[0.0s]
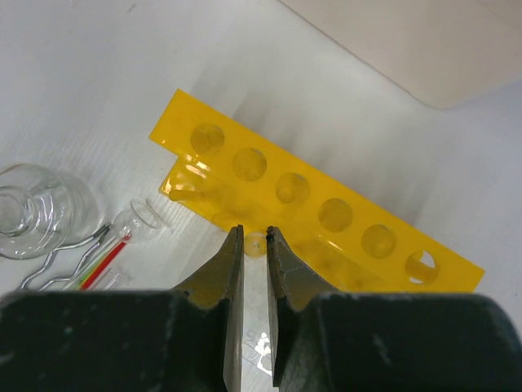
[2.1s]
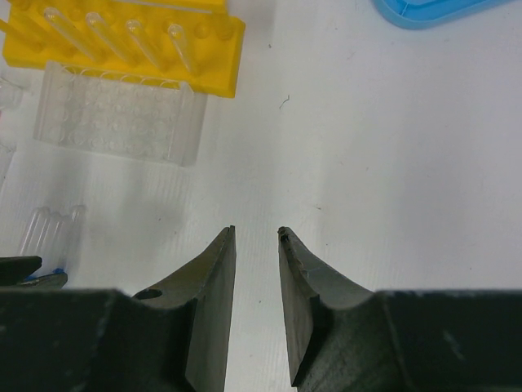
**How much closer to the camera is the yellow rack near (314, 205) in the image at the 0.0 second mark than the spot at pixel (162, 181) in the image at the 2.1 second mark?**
117 millimetres.

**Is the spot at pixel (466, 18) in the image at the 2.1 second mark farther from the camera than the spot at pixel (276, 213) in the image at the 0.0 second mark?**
Yes.

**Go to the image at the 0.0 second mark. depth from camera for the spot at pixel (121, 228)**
292 millimetres.

